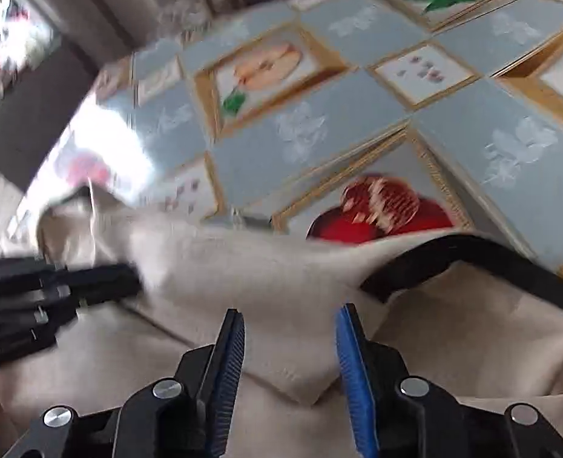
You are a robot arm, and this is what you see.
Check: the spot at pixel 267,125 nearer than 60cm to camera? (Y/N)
Y
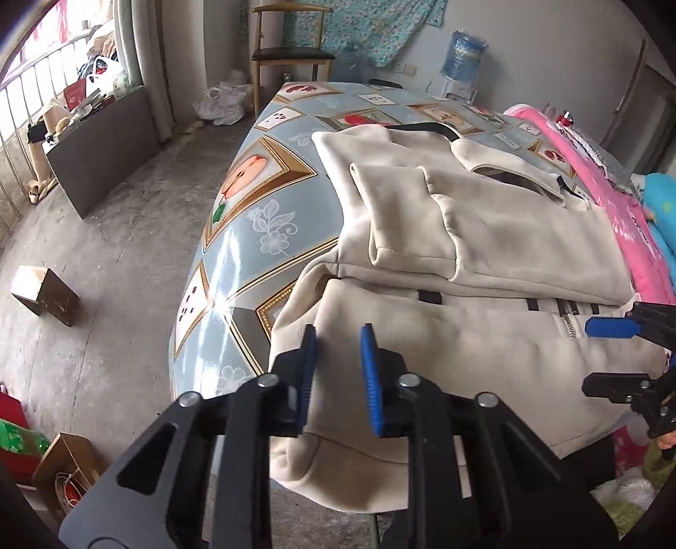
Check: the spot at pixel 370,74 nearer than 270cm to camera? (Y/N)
Y
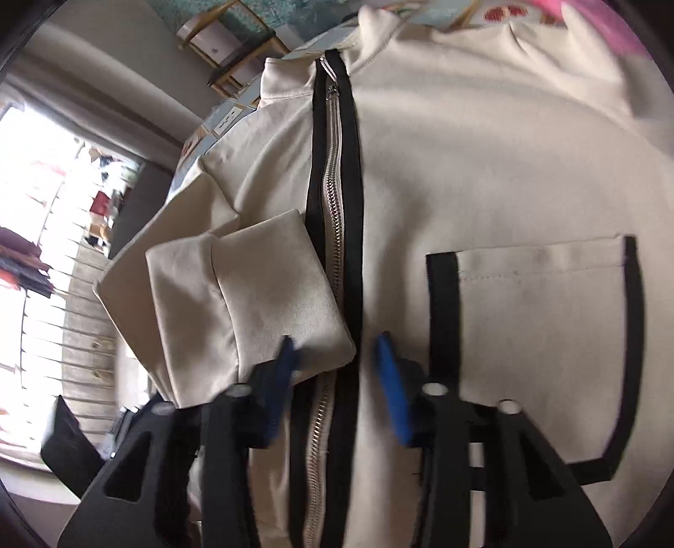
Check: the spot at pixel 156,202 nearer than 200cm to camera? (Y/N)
Y
